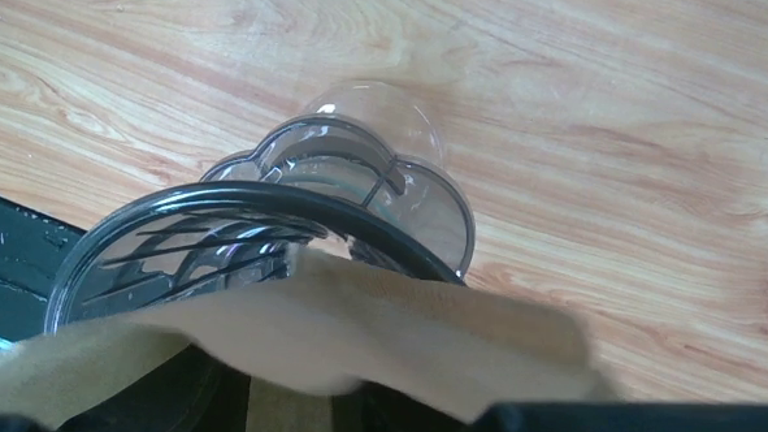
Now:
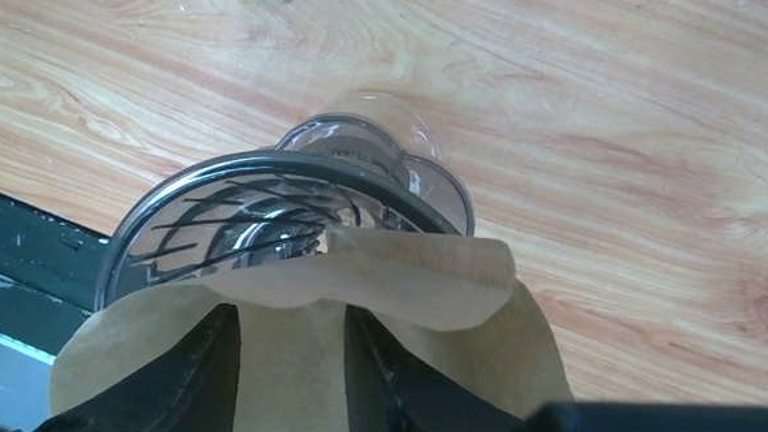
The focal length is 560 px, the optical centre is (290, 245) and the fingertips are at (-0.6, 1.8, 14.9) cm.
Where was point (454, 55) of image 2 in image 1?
[455, 40]
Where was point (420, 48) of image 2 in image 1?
[418, 33]
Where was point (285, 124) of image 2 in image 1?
[275, 115]
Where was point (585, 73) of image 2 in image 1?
[598, 58]
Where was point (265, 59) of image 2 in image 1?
[252, 46]
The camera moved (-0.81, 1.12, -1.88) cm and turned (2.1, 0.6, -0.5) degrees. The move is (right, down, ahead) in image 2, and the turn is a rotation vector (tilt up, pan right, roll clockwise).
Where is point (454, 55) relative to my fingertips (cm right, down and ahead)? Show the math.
Match in image 1: (455, 40)
Lens distortion: small
With the camera's turn undone = (455, 40) rotated by (-2.1, -0.6, 0.5) degrees = (448, 65)
Shift in y = 65 - 55 = 10 px
Pixels from centre = 65 - 245 = -180 px
Depth = (focal length × move down - pixels from centre × move ahead) / shift = (560 × 1.12 - (-180) × (-1.88)) / 10 = (627.2 - 338.4) / 10 = 288.8 / 10 = 28.9 cm
Right of the camera = (x - centre x) × depth / focal length = (454 - 290) × 28.9 / 560 = 8.5 cm
Down from the camera = (y - centre y) × depth / focal length = (55 - 245) × 28.9 / 560 = -9.8 cm
Offset = (right, down, depth) - fingertips = (8.5, -9.8, 28.9) - (-0.6, 1.8, 14.9) = (9.1, -11.6, 14.0) cm
Would closing now pinch that exact spot? no
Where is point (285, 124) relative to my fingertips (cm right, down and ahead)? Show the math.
Match in image 1: (275, 115)
Lens distortion: small
With the camera's turn undone = (275, 115) rotated by (-2.1, -0.6, 0.5) degrees = (270, 136)
Shift in x = 270 - 285 = -15 px
Pixels from centre = 270 - 290 = -20 px
Depth = (focal length × move right - pixels from centre × move ahead) / shift = (560 × (-0.81) - (-20) × (-1.88)) / (-15) = (-453.6 - 37.6) / (-15) = -491.2 / (-15) = 32.7 cm
Right of the camera = (x - centre x) × depth / focal length = (285 - 290) × 32.7 / 560 = -0.3 cm
Down from the camera = (y - centre y) × depth / focal length = (124 - 245) × 32.7 / 560 = -7.1 cm
Offset = (right, down, depth) - fingertips = (-0.3, -7.1, 32.7) - (-0.6, 1.8, 14.9) = (0.3, -8.9, 17.8) cm
Would closing now pinch that exact spot? no
